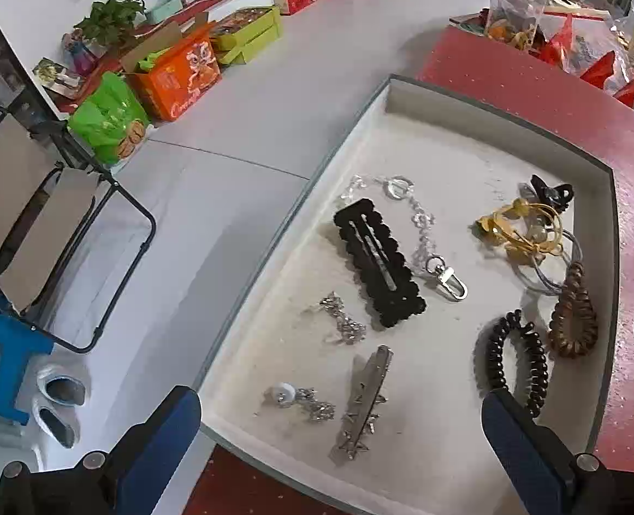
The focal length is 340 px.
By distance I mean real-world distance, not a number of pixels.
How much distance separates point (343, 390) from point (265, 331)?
5.7 cm

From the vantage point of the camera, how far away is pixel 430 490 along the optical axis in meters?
0.142

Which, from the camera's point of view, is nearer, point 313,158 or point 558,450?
point 558,450

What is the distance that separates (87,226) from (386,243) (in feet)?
2.807

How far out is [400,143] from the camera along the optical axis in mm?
253

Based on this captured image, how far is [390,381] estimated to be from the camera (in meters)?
0.172

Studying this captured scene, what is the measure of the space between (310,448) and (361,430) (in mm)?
29

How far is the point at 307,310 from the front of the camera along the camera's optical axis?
0.197 m

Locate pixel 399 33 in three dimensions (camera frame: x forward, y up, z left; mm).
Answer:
(1423, 1174, -396)

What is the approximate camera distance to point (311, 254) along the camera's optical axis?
0.701 feet

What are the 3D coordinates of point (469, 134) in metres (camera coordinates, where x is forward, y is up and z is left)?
(0.253, 0.108, -0.127)

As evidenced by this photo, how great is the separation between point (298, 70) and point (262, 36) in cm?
34.1

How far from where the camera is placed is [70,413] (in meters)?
0.716

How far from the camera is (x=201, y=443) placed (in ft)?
2.154

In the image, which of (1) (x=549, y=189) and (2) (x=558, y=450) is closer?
(2) (x=558, y=450)

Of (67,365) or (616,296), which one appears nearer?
(616,296)

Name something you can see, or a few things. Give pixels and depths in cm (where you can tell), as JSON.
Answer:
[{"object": "black scalloped clip", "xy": [379, 262], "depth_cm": 19.8}, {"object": "yellow cord bracelet", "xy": [521, 236]}, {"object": "grey tray", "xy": [489, 120], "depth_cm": 23.7}, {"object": "folding chair", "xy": [35, 224]}, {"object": "silver star hair clip", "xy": [362, 406], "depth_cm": 16.7}, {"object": "brown spiral hair tie", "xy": [573, 312]}]

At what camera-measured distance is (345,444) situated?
0.159m
